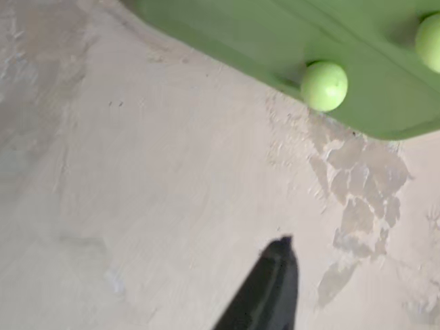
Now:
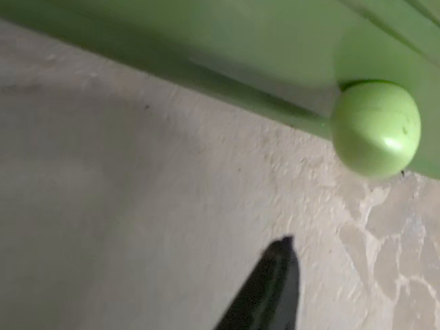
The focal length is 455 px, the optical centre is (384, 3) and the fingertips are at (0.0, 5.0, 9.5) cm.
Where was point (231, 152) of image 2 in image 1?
[249, 103]
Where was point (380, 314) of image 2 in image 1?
[334, 210]
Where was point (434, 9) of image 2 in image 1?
[351, 28]
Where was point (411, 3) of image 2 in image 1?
[341, 25]
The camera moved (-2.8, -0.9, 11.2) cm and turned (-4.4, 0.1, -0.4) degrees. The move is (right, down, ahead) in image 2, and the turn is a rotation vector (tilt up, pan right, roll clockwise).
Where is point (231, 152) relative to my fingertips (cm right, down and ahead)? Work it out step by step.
Same point in image 1: (249, 103)
Lens distortion: small
Corrected for the turn = (249, 103) rotated by (4.4, -0.1, 0.4) degrees = (249, 66)
Shift in y = 66 − 152 = -86 px
Pixels from centre = 66 − 3 = 63 px
Depth = (focal length × move down − pixels from centre × move ahead) / shift = (455 × (-0.9) − 63 × 11.2) / (-86) = (-409.5 − 705.6) / (-86) = -1115.1 / (-86) = 13.0 cm
Right of the camera ≈ -4.4 cm
Down from the camera ≈ 4.0 cm
From the fingertips = (right, down, depth) − fingertips = (-4.4, 4.0, 13.0) − (0.0, 5.0, 9.5) = (-4.4, -1.0, 3.5) cm
Is that point where the fingertips would close? no
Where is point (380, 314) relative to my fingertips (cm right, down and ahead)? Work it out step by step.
Same point in image 1: (334, 210)
Lens distortion: small
Corrected for the turn = (334, 210) rotated by (4.4, -0.1, 0.4) degrees = (333, 169)
Shift in y = 169 − 314 = -145 px
Pixels from centre = 169 − 3 = 166 px
Depth = (focal length × move down − pixels from centre × move ahead) / shift = (455 × (-0.9) − 166 × 11.2) / (-145) = (-409.5 − 1859.2) / (-145) = -2268.7 / (-145) = 15.6 cm
Right of the camera ≈ -0.1 cm
Down from the camera ≈ 10.0 cm
From the fingertips = (right, down, depth) − fingertips = (-0.1, 10.0, 15.6) − (0.0, 5.0, 9.5) = (-0.1, 5.0, 6.1) cm
Is that point where the fingertips would close? no
